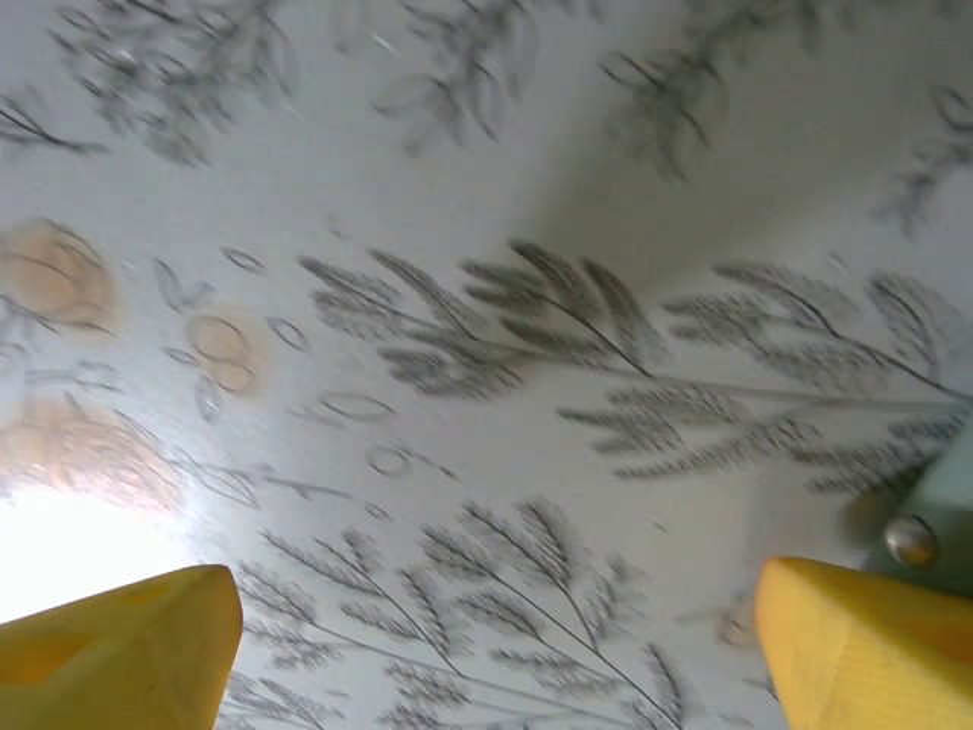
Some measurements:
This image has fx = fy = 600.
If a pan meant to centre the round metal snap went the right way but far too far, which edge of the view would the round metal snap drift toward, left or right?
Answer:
left
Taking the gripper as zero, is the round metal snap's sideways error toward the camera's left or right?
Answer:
right
